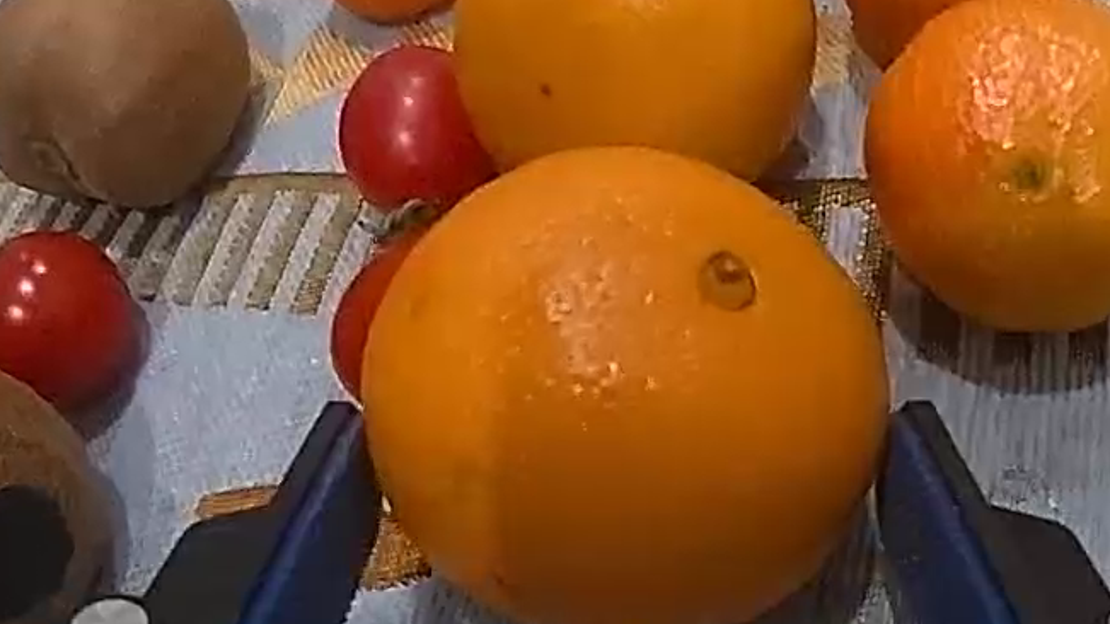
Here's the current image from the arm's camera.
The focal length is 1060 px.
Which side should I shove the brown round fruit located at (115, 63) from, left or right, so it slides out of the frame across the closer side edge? right
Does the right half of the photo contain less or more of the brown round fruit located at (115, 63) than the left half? less
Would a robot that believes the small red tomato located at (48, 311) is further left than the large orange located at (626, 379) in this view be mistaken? no
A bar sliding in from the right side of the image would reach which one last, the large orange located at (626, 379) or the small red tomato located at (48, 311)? the small red tomato
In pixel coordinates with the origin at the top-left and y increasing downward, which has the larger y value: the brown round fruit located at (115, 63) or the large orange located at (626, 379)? the large orange
